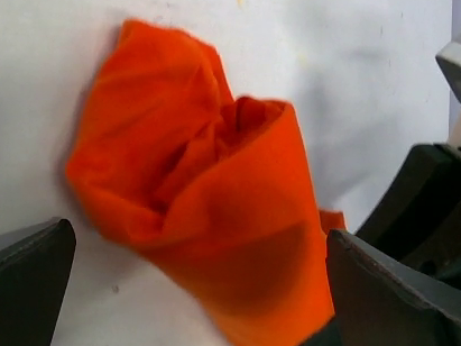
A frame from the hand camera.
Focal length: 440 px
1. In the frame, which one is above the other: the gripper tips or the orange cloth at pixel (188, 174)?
In the frame, the orange cloth at pixel (188, 174) is above the gripper tips.
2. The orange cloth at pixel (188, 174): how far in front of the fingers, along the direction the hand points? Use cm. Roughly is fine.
About 2 centimetres, forward only.
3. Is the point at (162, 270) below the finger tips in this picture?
Yes.
